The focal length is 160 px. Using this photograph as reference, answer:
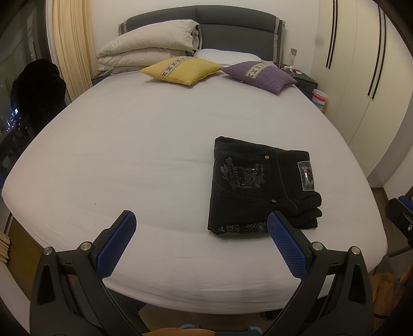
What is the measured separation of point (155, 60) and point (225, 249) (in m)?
1.619

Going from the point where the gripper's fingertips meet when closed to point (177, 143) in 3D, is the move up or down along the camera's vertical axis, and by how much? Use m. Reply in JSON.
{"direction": "up", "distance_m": 0.116}

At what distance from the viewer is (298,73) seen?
1778mm

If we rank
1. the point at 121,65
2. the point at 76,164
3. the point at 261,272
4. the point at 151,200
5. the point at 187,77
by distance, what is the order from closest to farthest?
the point at 261,272, the point at 151,200, the point at 76,164, the point at 187,77, the point at 121,65

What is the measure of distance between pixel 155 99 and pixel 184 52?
3.151ft

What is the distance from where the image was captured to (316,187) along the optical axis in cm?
40.8

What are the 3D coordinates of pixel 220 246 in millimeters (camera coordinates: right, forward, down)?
(37, 312, 167)

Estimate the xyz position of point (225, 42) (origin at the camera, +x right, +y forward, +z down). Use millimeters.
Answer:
(295, 1551, -1589)

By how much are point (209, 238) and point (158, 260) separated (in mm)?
120

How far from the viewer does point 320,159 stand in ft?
1.605

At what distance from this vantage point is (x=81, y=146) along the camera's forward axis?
54.1cm

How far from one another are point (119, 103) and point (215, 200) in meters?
0.812

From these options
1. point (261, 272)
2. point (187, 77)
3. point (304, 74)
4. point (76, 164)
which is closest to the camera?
point (261, 272)

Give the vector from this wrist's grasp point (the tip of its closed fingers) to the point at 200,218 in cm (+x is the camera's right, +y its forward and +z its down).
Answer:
(-0.4, 22.7, 8.2)

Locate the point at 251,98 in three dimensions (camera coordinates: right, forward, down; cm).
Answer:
(26.6, 79.1, -38.0)

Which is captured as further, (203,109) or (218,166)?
(203,109)

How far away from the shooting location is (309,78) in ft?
5.682

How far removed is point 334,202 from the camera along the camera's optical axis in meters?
0.366

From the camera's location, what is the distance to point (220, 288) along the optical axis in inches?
9.87

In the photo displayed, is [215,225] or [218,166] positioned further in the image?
[218,166]

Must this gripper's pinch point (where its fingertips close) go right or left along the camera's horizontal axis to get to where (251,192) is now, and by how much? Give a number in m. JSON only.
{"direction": "right", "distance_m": 0.110}

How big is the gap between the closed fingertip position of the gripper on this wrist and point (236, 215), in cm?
20.7

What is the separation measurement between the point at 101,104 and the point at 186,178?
0.830 meters

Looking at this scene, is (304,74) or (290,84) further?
(304,74)

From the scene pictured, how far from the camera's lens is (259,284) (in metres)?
0.249

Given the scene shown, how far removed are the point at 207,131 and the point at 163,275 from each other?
47.7 cm

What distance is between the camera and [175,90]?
33.68 inches
